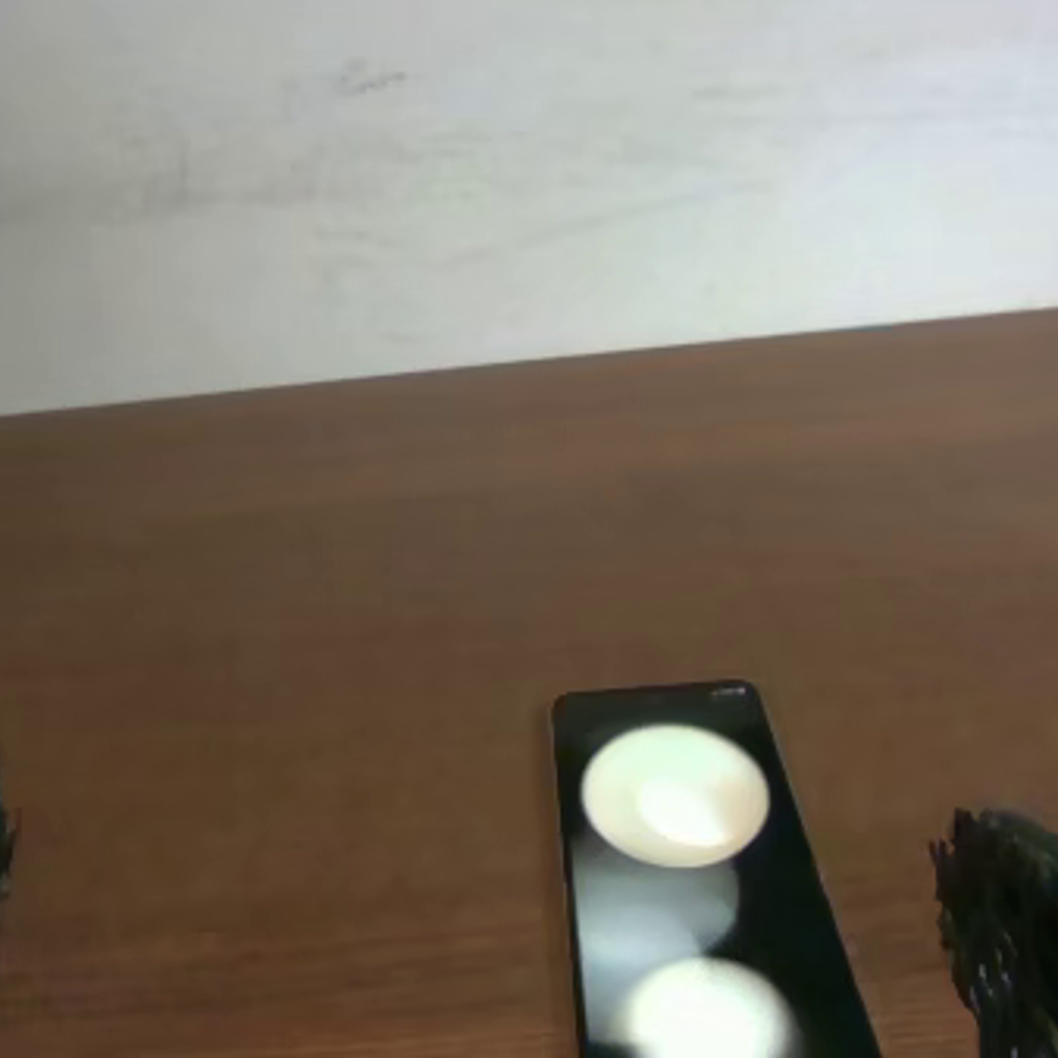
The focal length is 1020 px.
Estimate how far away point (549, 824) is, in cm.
31.3
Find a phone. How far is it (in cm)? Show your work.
Pixel: (702, 931)
Edges: (568, 887), (814, 867)
Size in the image = sqrt((814 - 568)^2 + (887 - 867)^2) = 247 px
Real size ≈ 7.0 cm
Distance = focal length * real size / size in the image = 1020 * 7.0 / 247 = 28.9 cm
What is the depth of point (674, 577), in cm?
41.8
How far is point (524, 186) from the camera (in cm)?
57.7
